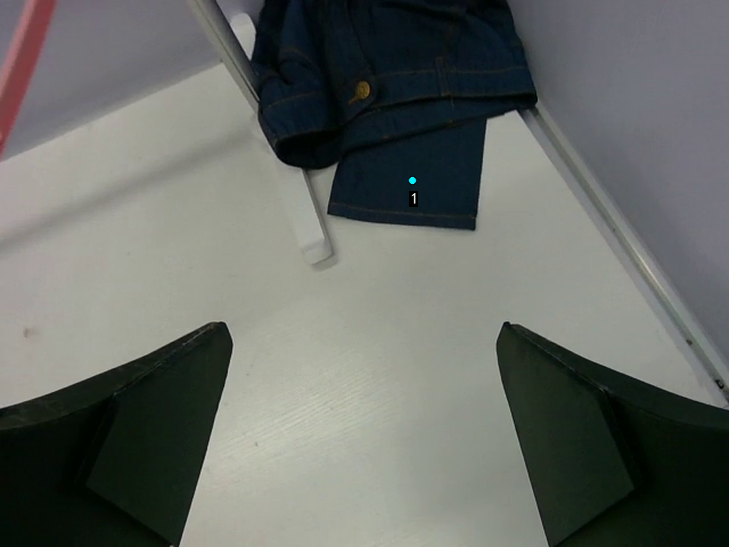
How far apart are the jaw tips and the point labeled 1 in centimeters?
37.3
